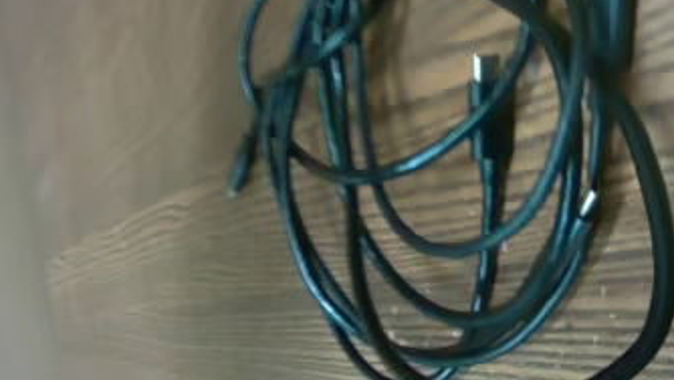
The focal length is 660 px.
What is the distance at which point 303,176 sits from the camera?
292 mm

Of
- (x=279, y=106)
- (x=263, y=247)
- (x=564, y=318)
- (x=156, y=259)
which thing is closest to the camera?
(x=564, y=318)

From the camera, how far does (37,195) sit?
832 millimetres

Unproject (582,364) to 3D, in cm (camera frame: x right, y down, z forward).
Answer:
(6.9, 4.9, 17.6)

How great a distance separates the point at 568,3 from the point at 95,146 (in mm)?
491

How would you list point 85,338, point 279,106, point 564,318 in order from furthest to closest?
point 85,338
point 279,106
point 564,318

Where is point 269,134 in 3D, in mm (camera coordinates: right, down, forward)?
(-26, -22, 267)

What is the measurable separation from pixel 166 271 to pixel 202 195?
0.320ft

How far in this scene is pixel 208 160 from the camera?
0.379 m

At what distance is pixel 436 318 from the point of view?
8.13 inches

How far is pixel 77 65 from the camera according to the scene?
59.4 cm

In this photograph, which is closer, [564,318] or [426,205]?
[564,318]

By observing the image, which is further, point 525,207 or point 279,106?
point 279,106

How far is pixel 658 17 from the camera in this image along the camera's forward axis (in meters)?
0.147

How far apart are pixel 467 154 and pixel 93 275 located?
51.5cm

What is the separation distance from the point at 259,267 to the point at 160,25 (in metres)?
0.175

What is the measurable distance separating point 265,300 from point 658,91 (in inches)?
9.25

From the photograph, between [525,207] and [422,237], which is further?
[422,237]

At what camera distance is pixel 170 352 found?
1.562 feet

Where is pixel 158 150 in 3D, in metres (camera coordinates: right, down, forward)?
(-0.115, -0.025, 0.445)

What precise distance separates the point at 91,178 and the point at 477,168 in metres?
0.474

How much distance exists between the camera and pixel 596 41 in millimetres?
153

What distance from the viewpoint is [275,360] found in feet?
1.105
